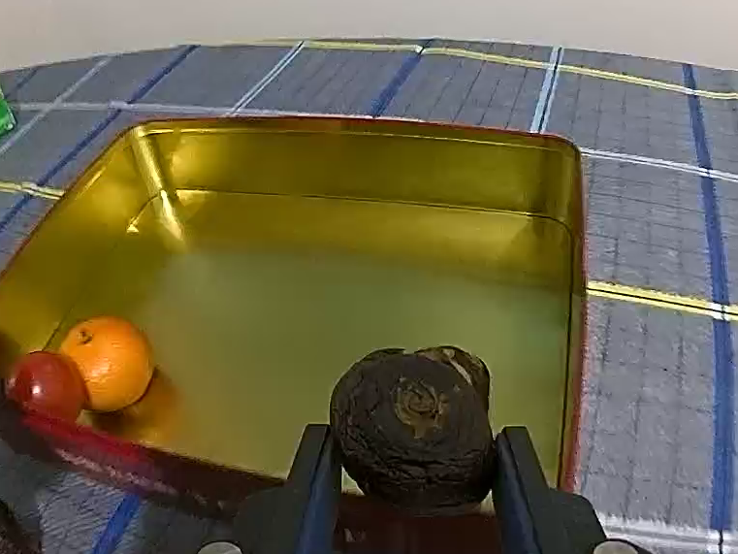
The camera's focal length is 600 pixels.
**Guess how far the dark wrinkled fruit seen at (414, 439) is from the lens. Answer in inches. Reply in plain English.**
The camera is 4.3 in from the dark wrinkled fruit seen at (414, 439).

**So how far away from us is the loose dark fruit seen at (2, 546) in this picture? Answer in inches. Reply in plain English.**
Maybe 6.3 in.

**I'm wondering whether the dark wrinkled fruit seen at (414, 439) is less wide than 0.7 in. (yes/no)**
no

**How far is the loose dark fruit seen at (2, 546) away from the dark wrinkled fruit seen at (414, 439)? Answer in inches. Reply in plain English.**
They're about 6.5 in apart.

